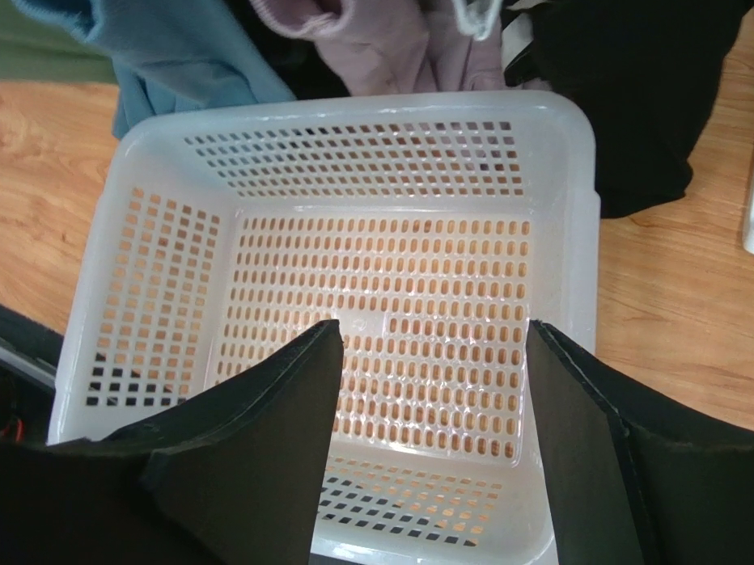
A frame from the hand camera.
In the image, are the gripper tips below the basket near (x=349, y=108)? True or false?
True
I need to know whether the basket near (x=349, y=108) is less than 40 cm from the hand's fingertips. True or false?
True
